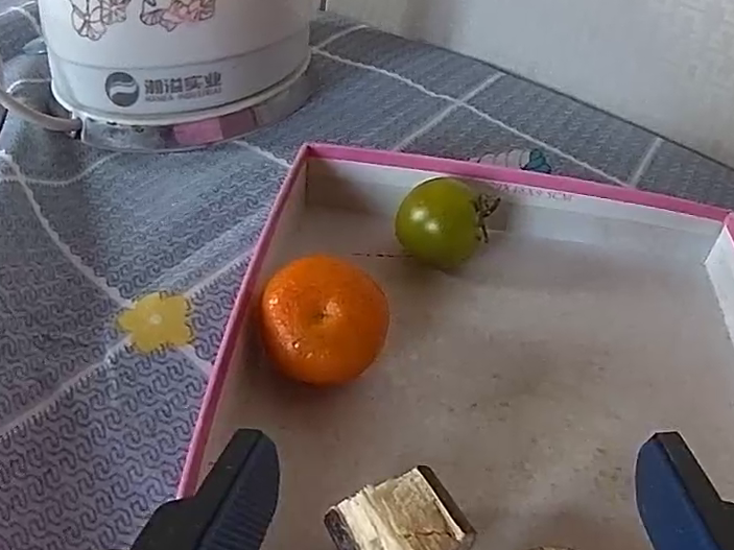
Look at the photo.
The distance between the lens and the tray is 10 in.
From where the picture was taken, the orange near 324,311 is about 7 in away.
